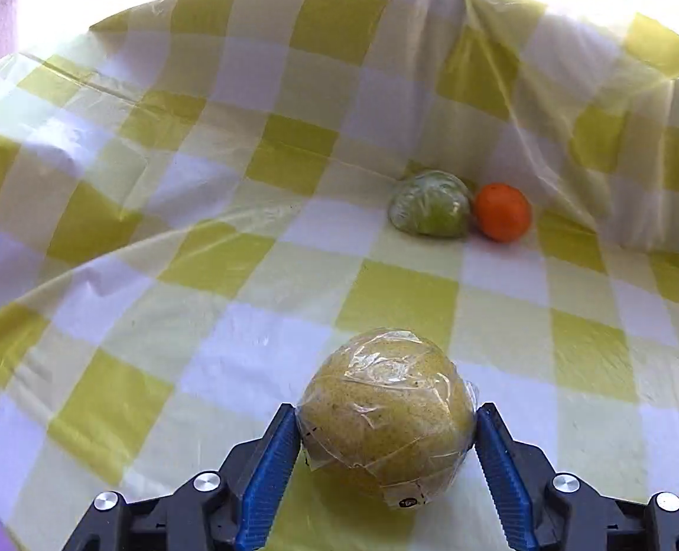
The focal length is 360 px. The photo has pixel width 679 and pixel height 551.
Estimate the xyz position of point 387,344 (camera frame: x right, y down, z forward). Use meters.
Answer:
(0.016, 0.022, 0.117)

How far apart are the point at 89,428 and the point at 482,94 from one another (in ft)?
0.986

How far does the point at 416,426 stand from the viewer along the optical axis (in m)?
0.094

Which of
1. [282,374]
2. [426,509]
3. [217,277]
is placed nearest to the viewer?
[426,509]

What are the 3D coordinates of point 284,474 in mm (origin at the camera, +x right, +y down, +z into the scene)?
(-18, 57, 94)

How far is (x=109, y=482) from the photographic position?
0.369ft

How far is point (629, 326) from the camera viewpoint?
0.180 meters

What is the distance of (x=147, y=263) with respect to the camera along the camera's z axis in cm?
20.8

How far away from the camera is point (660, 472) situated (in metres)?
0.106

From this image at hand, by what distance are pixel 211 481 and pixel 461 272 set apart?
18.1cm

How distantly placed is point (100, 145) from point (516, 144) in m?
0.299

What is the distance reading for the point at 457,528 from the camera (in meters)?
0.105

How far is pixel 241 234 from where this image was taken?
23.3cm

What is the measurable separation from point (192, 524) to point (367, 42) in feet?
0.891

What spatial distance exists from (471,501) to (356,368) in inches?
2.82

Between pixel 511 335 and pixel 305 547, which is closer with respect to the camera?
pixel 305 547

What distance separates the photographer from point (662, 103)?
0.531 feet

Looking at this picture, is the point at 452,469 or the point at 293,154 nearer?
the point at 452,469

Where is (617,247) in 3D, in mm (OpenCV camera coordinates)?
(231, -32, 242)

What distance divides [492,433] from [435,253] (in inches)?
5.75

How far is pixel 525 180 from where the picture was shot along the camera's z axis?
24.2cm

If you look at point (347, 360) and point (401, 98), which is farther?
point (401, 98)

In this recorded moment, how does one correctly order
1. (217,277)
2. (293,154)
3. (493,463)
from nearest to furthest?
(493,463), (217,277), (293,154)
